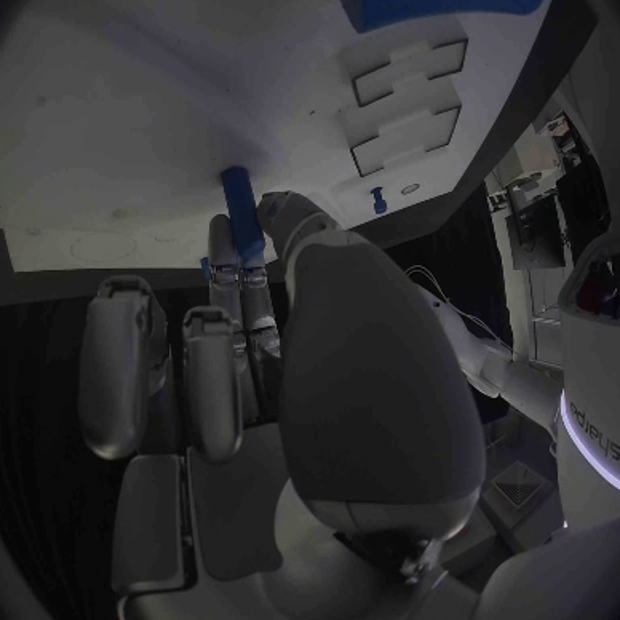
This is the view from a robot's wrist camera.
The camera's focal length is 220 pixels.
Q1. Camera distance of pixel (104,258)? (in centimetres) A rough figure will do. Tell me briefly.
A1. Depth: 15 cm.

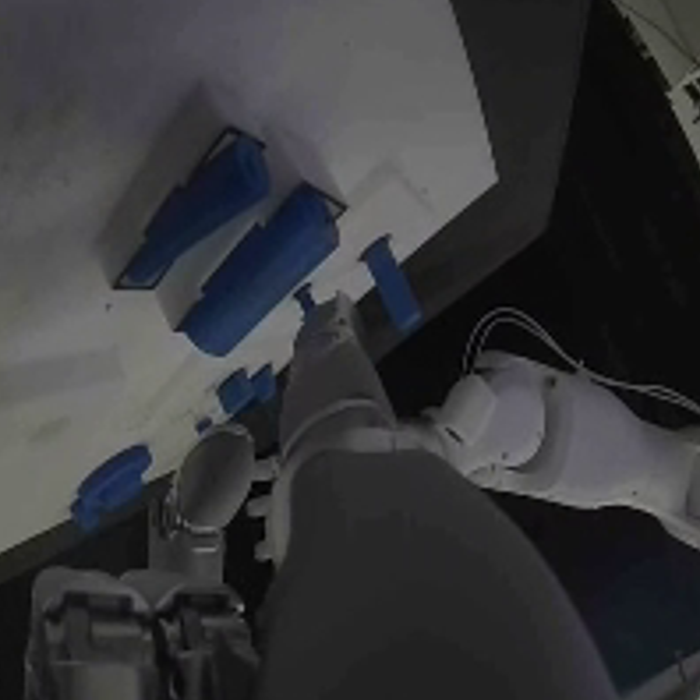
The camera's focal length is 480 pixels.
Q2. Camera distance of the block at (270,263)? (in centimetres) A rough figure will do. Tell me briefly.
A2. Depth: 17 cm.

